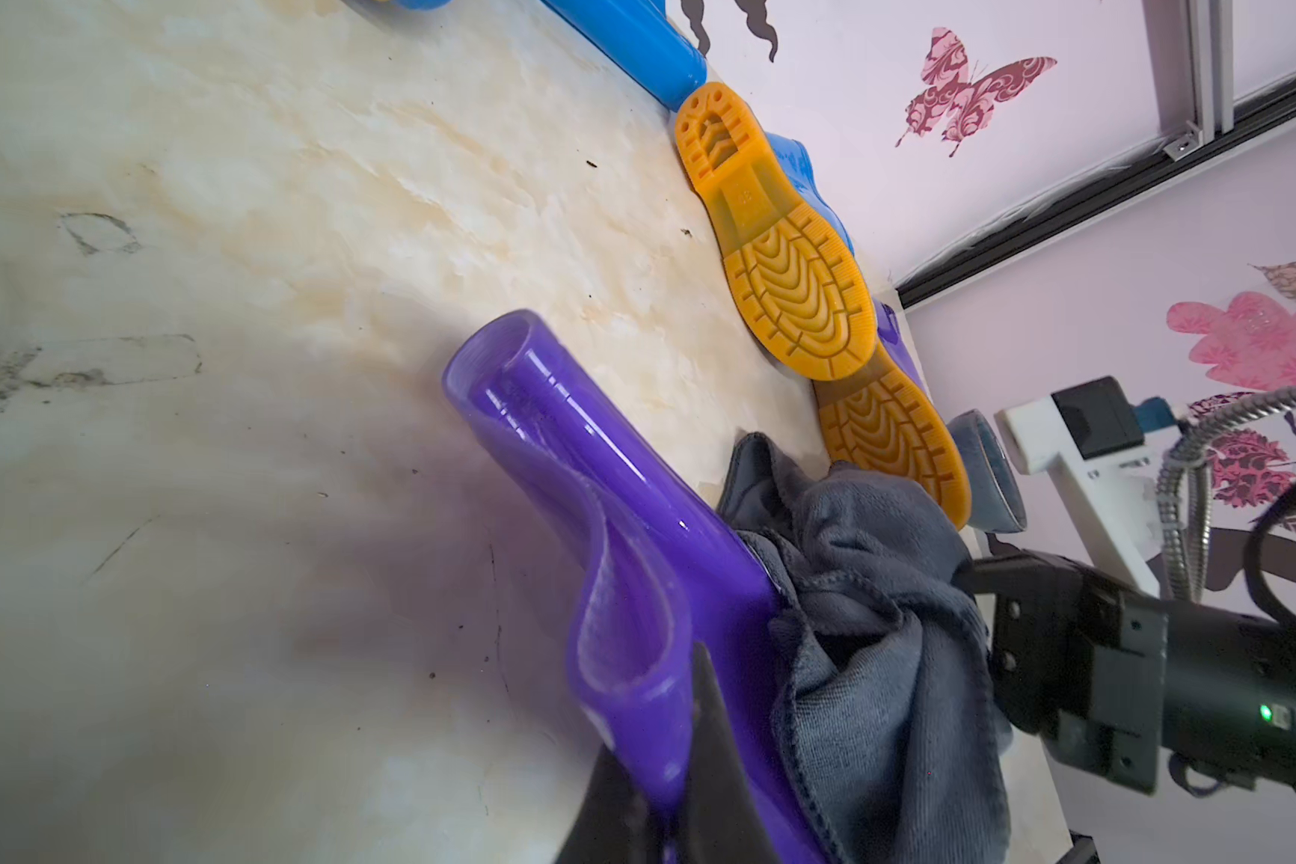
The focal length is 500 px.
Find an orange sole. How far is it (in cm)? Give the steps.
Location: (793, 273)
Endpoints: (695, 92), (844, 376)
Size in pixels = √((844 - 695)² + (376 - 92)²) = 321 px
True size ≈ 23.7 cm
Depth = focal length · true size / size in pixels = 500 · 23.7 / 321 = 36.9 cm
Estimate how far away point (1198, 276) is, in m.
0.648
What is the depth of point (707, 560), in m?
0.183
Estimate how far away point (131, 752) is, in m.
0.106
